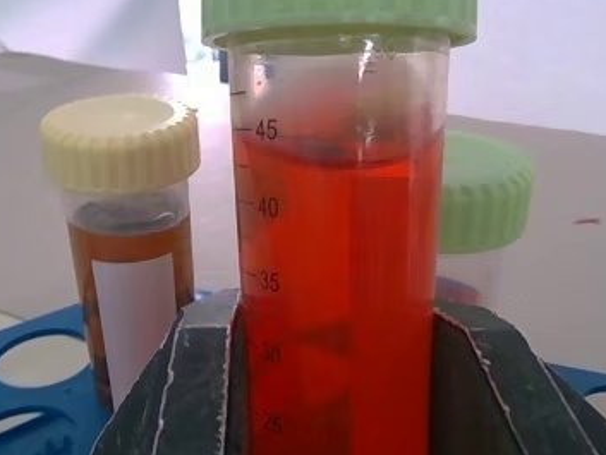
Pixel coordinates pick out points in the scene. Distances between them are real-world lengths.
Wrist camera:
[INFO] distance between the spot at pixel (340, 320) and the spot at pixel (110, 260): 0.092 metres
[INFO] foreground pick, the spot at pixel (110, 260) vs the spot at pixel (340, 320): the spot at pixel (340, 320)
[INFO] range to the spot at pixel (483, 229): 0.124 metres
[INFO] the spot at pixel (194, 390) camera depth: 0.067 metres
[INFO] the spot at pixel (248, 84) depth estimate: 0.078 metres
